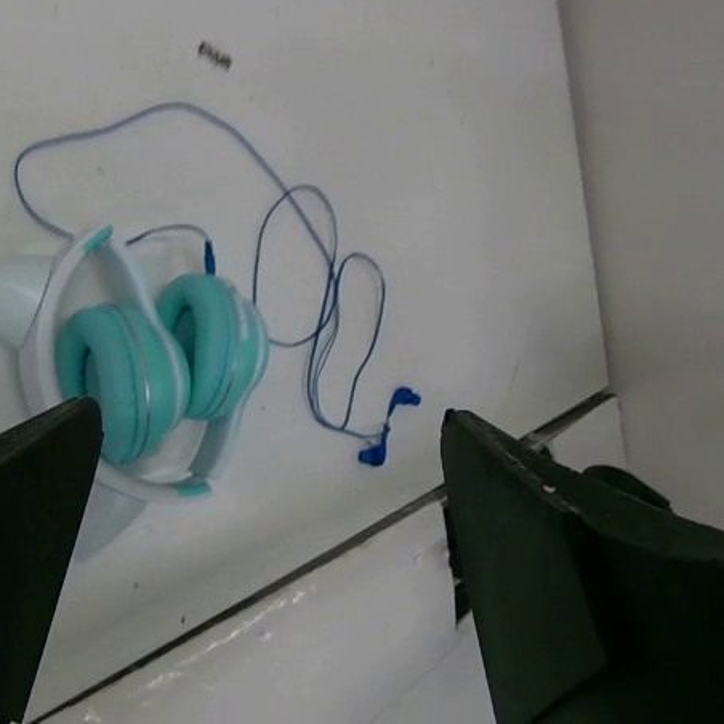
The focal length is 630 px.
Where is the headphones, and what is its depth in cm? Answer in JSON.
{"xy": [170, 359], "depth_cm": 33.5}
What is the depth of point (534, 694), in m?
0.09
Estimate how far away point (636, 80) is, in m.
0.75
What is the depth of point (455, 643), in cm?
59.9
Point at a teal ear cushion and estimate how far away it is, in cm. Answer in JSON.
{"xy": [112, 359], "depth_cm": 32.0}
